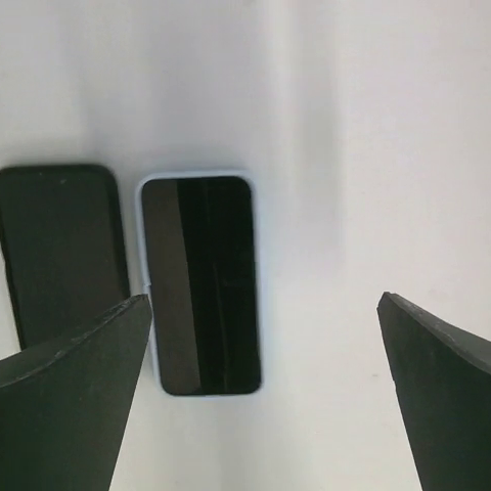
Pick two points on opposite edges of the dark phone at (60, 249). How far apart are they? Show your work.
Actual span ~ 7.7 cm
Opposite edges: (4, 259), (123, 240)
Apparent span = sqrt((123 - 4)**2 + (259 - 240)**2) = 121 px
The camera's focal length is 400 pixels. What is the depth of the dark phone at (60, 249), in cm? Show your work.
Depth = focal length * actual span / apparent span = 400 * 7.7 / 121 = 25.5 cm
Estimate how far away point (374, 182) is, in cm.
24.7
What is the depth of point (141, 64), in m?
0.23
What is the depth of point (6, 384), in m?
0.07
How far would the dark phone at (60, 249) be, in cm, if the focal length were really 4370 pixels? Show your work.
Depth = focal length * actual span / apparent span = 4370 * 7.7 / 121 = 278.1 cm
